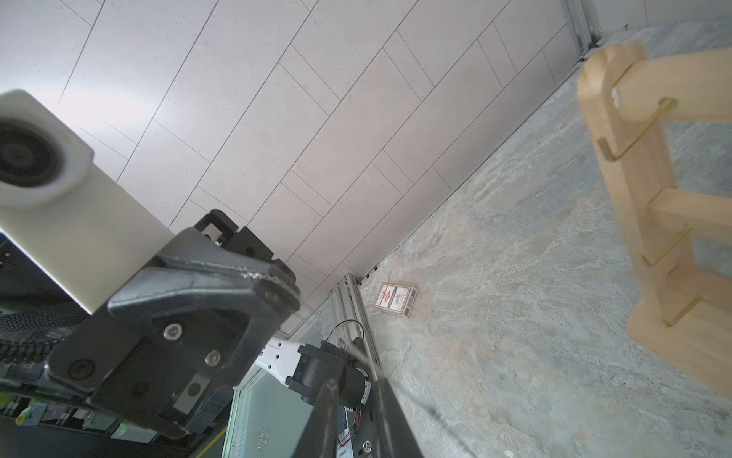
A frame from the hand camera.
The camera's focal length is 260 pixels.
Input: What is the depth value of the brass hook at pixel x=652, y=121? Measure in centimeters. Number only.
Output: 11.9
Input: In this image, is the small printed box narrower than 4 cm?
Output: No.
